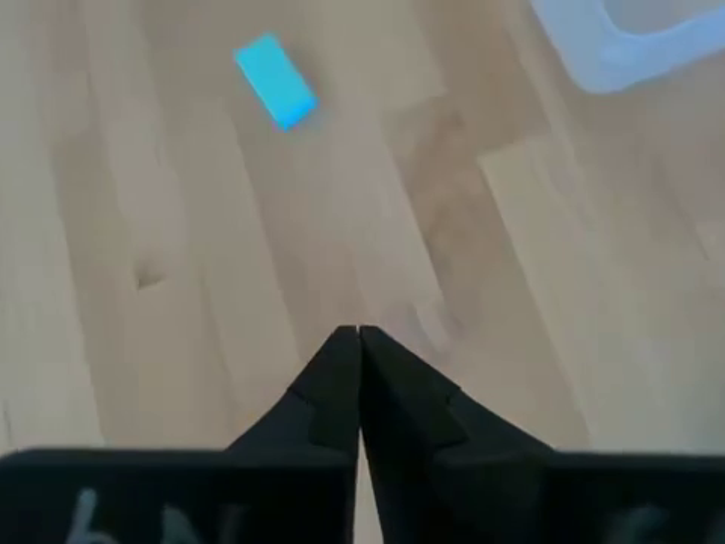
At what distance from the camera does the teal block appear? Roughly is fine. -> 13 inches
